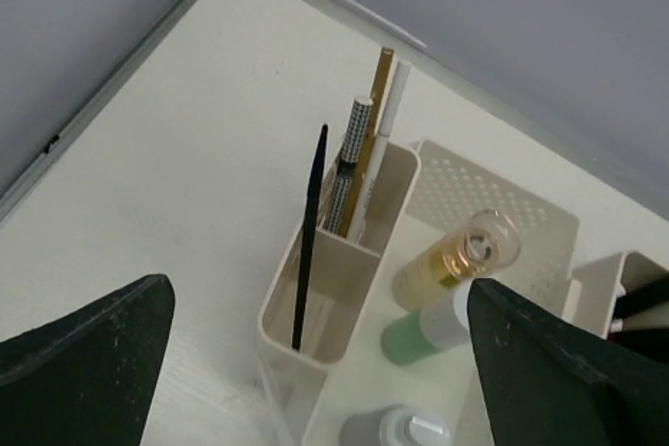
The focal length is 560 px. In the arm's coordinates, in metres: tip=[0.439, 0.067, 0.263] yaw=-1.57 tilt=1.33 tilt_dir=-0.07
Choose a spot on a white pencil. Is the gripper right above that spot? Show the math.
White pencil: pixel (367, 190)
Going straight down, the gripper lands at: (224, 403)
Gap right in the image: about 0.056 m
Gap up in the image: about 0.101 m
Image right, in the arm's axes = (cos(yaw), sin(yaw)) = (cos(-1.57), sin(-1.57)) = (0.001, -1.000)
Image up, in the arm's axes = (-sin(yaw), cos(yaw)) = (1.000, 0.001)
Move = gap right * image right + gap up * image up = 0.056 * (0.001, -1.000) + 0.101 * (1.000, 0.001) = (0.101, -0.056) m
Target = tip + move = (0.439, 0.067) + (0.101, -0.056) = (0.540, 0.011) m
Length of the move = sqrt(0.101^2 + (-0.056)^2) = 0.115 m
Lined up (within 0.02 m)? 0.115 >= 0.02, so no
